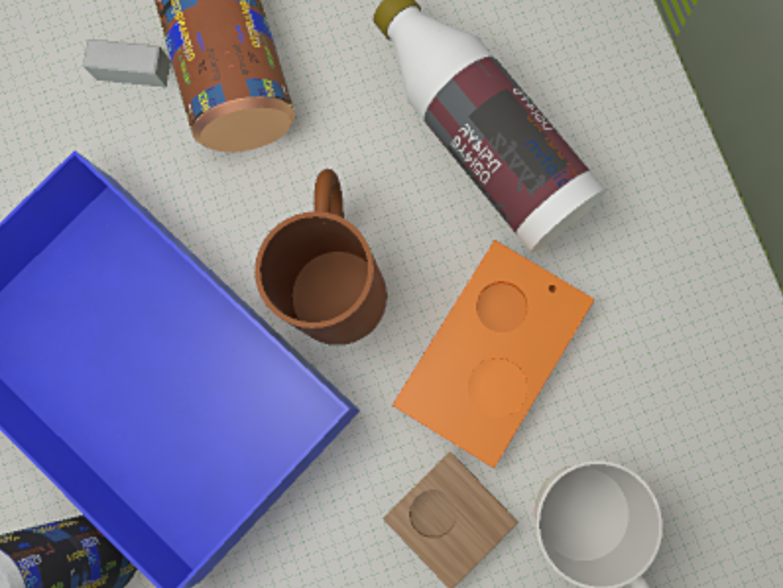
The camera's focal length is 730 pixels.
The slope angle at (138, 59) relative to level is 2°.
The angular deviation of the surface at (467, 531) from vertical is 89°.
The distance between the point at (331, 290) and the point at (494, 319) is 11 centimetres.
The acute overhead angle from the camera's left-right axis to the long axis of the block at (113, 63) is 7°.
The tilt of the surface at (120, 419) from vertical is 90°.
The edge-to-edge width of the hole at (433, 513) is 3 centimetres.
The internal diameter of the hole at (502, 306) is 3 centimetres.
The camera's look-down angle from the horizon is 79°.
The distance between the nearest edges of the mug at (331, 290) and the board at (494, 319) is 4 centimetres.
